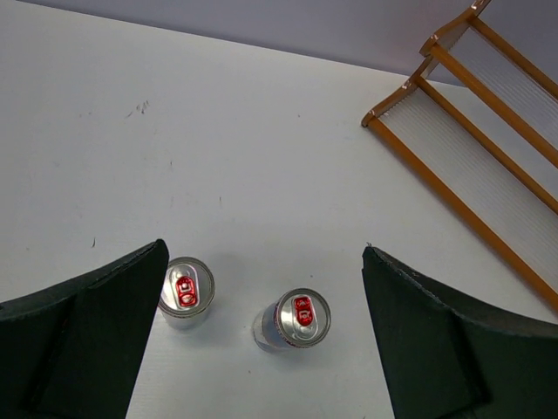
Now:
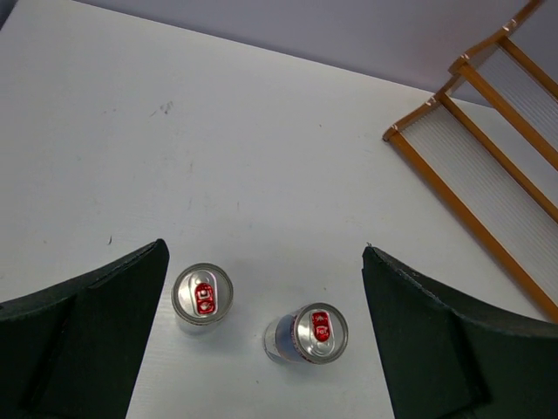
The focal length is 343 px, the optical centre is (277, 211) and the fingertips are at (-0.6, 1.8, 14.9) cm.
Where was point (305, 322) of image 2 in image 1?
[287, 308]
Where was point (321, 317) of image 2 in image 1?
[303, 302]
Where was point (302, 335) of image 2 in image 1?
[286, 321]
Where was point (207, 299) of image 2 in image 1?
[189, 292]
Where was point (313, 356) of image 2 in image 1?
[297, 340]
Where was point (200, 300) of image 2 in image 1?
[182, 293]
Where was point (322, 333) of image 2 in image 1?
[304, 317]
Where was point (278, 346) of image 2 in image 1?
[266, 335]
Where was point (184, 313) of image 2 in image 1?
[166, 307]
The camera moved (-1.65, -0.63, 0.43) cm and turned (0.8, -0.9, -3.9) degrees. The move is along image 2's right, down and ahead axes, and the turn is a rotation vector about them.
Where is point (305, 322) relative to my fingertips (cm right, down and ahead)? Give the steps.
Match in image 1: (287, 308)
Lens distortion: small
Corrected for the turn = (287, 308) rotated by (-0.8, 0.9, 3.9) degrees = (286, 314)
Shift in x = 286 - 305 = -19 px
Pixels from centre = 286 - 277 = 9 px
Depth = (focal length * move right - pixels from centre * move ahead) / shift = (343 * (-1.65) - 9 * 0.43) / (-19) = (-565.95 - 3.87) / (-19) = -569.82 / (-19) = 30.0 cm
Right of the camera = (x - centre x) * depth / focal length = (305 - 277) * 30.0 / 343 = 2.4 cm
Down from the camera = (y - centre y) * depth / focal length = (322 - 211) * 30.0 / 343 = 9.7 cm
Offset = (right, down, depth) - fingertips = (2.4, 9.7, 30.0) - (-0.6, 1.8, 14.9) = (3.0, 7.9, 15.1) cm
If I closed now, would that point be between the fingertips? no
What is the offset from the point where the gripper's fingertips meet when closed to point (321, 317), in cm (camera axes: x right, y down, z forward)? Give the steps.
Match in image 1: (303, 302)
Lens distortion: small
Corrected for the turn = (303, 302) rotated by (-0.8, 0.9, 3.9) degrees = (302, 309)
Shift in x = 302 - 321 = -19 px
Pixels from centre = 302 - 277 = 25 px
Depth = (focal length * move right - pixels from centre * move ahead) / shift = (343 * (-1.65) - 25 * 0.43) / (-19) = (-565.95 - 10.75) / (-19) = -576.7 / (-19) = 30.4 cm
Right of the camera = (x - centre x) * depth / focal length = (321 - 277) * 30.4 / 343 = 3.9 cm
Down from the camera = (y - centre y) * depth / focal length = (317 - 211) * 30.4 / 343 = 9.4 cm
Offset = (right, down, depth) - fingertips = (3.9, 9.4, 30.4) - (-0.6, 1.8, 14.9) = (4.5, 7.6, 15.5) cm
If I closed now, would that point be between the fingertips? no
